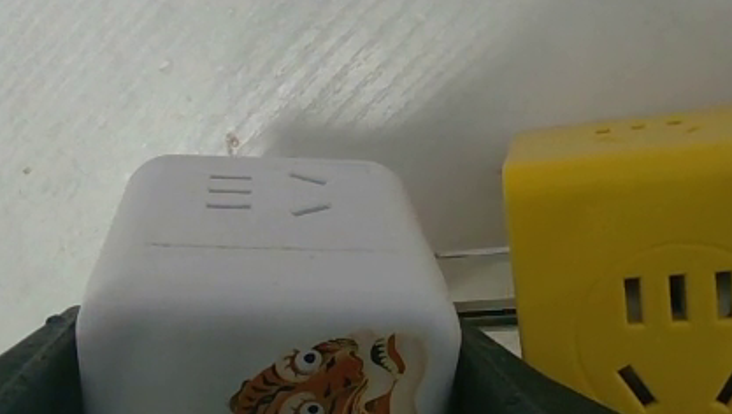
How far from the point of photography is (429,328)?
0.11m

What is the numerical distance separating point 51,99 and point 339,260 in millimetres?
125

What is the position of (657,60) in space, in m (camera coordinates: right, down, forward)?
(0.061, -0.031, 0.171)

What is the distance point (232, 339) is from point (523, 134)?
92mm

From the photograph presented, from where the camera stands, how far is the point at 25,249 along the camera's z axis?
213 mm

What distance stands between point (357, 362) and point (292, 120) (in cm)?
9.3

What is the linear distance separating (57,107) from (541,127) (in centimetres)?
12.7

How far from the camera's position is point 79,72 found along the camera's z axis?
7.85 inches

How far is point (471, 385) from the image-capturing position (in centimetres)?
11.0

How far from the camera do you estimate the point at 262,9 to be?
18.6cm

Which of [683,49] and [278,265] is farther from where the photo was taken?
[683,49]

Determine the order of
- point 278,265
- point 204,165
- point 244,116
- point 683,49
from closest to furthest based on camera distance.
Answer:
point 278,265 < point 204,165 < point 683,49 < point 244,116

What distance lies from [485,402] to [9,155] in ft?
0.54

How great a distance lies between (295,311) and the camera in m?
0.11

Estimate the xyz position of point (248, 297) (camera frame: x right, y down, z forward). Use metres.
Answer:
(-0.017, 0.013, 0.106)

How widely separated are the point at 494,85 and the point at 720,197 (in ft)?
0.23

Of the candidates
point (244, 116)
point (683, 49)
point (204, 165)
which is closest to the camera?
point (204, 165)

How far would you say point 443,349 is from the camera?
11.3 cm

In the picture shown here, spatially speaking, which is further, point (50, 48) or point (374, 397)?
point (50, 48)

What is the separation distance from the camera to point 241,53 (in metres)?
0.19

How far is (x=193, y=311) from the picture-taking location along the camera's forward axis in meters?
0.10

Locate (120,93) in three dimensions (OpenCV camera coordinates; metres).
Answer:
(-0.066, -0.030, 0.198)

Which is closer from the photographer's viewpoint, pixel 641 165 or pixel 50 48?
pixel 641 165
